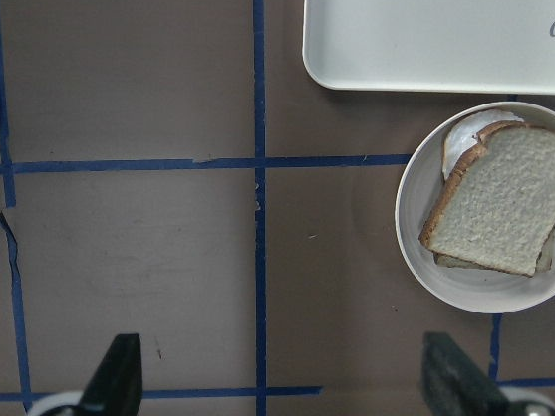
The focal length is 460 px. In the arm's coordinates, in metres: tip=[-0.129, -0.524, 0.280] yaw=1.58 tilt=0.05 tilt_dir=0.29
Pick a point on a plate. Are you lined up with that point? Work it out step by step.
Plate: pixel (474, 291)
Where the gripper would land: (250, 192)
Offset right in the image ≈ 0.221 m
Offset up in the image ≈ -0.102 m
Image right, in the arm's axes = (cos(yaw), sin(yaw)) = (cos(1.58), sin(1.58)) = (-0.009, 1.000)
Image up, in the arm's axes = (-sin(yaw), cos(yaw)) = (-1.000, -0.009)
Move = offset right × image right + offset up × image up = 0.221 × (-0.009, 1.000) + (-0.102) × (-1.000, -0.009) = (0.100, 0.222) m
Goal = tip + move = (-0.129, -0.524) + (0.100, 0.222) = (-0.029, -0.302) m
Length of the move = √(0.100² + 0.222²) = 0.243 m
Lined up (within 0.02 m)? 0.243 ≥ 0.02, so no
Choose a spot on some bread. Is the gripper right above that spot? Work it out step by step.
Bread: pixel (494, 212)
Where the gripper would land: (250, 192)
Offset right in the image ≈ 0.220 m
Offset up in the image ≈ -0.015 m
Image right, in the arm's axes = (cos(yaw), sin(yaw)) = (cos(1.58), sin(1.58)) = (-0.009, 1.000)
Image up, in the arm's axes = (-sin(yaw), cos(yaw)) = (-1.000, -0.009)
Move = offset right × image right + offset up × image up = 0.220 × (-0.009, 1.000) + (-0.015) × (-1.000, -0.009) = (0.013, 0.220) m
Goal = tip + move = (-0.129, -0.524) + (0.013, 0.220) = (-0.116, -0.304) m
Length of the move = √(0.013² + 0.220²) = 0.220 m
Lined up (within 0.02 m)? 0.220 ≥ 0.02, so no
